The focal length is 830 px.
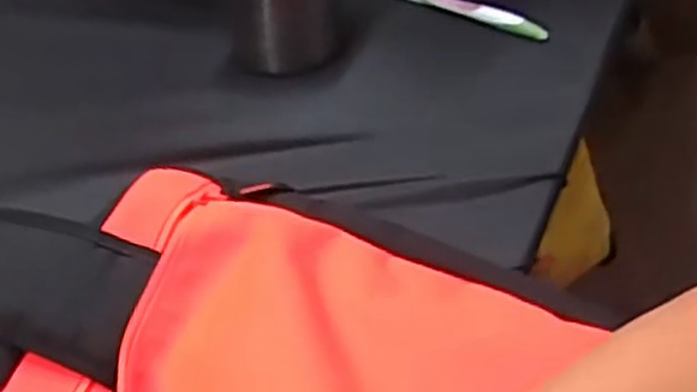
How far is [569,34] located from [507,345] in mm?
341

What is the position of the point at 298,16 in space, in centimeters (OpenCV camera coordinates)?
(-4.1, -14.2, 66.3)

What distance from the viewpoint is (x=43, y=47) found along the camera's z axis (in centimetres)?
79.2

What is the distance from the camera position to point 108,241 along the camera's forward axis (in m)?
0.47

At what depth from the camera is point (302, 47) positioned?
67.5 centimetres

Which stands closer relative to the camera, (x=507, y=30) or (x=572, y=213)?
(x=507, y=30)

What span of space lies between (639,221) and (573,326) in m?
1.35

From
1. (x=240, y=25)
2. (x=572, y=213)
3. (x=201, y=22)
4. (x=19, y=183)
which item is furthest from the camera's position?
(x=572, y=213)

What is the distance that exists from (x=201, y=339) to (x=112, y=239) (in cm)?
8.8

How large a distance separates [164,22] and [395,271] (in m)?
0.40

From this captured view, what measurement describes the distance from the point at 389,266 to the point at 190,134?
0.723 ft

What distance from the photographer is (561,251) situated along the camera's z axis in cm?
85.9

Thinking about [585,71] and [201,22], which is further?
[201,22]

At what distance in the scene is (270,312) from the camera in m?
0.44

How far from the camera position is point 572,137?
23.74 inches

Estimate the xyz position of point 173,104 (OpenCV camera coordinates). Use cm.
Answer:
(-14.3, -7.5, 67.0)

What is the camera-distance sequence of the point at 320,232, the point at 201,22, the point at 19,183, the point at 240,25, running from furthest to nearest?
the point at 201,22
the point at 240,25
the point at 19,183
the point at 320,232

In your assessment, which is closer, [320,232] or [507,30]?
[320,232]

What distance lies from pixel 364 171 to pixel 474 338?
167 mm

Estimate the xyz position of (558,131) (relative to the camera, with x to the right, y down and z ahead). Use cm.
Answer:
(14.9, -4.5, 61.0)

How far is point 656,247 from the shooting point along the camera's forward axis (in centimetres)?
174.2

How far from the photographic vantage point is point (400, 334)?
1.466ft

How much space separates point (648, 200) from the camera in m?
1.73
